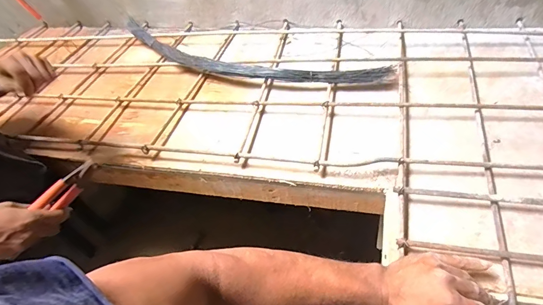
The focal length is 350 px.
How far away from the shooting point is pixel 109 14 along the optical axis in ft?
4.096

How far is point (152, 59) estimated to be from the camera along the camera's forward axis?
1.046m

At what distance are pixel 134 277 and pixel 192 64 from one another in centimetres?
70.8

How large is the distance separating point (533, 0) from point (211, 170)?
89.5 centimetres

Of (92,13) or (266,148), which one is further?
(92,13)

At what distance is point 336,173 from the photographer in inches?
25.16

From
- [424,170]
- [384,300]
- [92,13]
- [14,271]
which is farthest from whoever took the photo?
[92,13]

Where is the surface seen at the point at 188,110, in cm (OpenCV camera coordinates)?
(-19.6, -10.1, 85.6)

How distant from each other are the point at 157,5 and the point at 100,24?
261 mm

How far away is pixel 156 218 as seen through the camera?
5.855 ft

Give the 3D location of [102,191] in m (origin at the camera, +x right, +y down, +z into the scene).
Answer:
(-0.815, 0.191, 1.752)

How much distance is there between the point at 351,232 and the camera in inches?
62.84

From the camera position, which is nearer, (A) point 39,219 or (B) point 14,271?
(B) point 14,271

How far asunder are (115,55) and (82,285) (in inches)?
39.59

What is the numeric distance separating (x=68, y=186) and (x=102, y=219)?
1326 millimetres

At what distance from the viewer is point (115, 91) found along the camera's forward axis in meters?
0.966

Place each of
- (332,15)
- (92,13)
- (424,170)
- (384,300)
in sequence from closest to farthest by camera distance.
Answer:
(384,300) → (424,170) → (332,15) → (92,13)

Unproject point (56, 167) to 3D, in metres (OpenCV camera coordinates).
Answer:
(-0.470, 0.034, 0.802)

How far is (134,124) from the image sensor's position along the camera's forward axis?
865mm

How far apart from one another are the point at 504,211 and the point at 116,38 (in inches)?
47.08

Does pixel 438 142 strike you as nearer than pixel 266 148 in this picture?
Yes

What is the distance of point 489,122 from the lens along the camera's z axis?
66.3cm

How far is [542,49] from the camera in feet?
2.628
